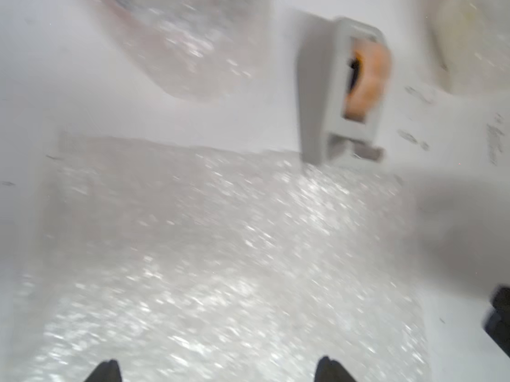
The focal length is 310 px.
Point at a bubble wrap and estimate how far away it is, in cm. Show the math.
Position in the image: (220, 266)
Edge pixels: (19, 301), (424, 335)
Size in the image = √((424 − 19)² + (335 − 301)²) = 406 px
Physical size ≈ 30.3 cm
Depth = focal length × physical size ÷ size in the image = 310 × 30.3 ÷ 406 = 23.1 cm
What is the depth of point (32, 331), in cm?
17.7
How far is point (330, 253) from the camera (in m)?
0.25
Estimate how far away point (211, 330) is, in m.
0.21
